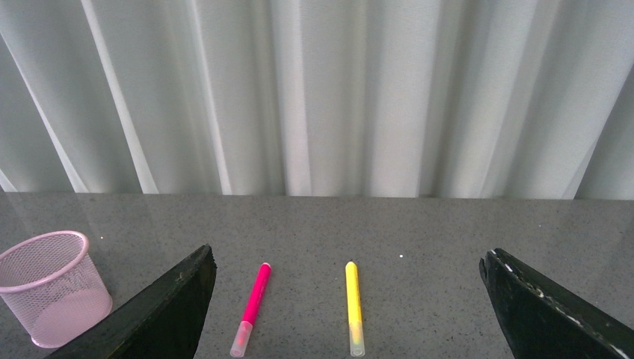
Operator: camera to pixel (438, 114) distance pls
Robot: 58.4 centimeters
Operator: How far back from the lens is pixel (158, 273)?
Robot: 47.4 centimeters
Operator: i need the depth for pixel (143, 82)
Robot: 56.0 centimeters
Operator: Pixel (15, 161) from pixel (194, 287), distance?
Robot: 84.2 centimeters
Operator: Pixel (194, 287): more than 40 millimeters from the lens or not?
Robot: yes
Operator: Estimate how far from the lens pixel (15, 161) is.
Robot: 67.7 centimeters
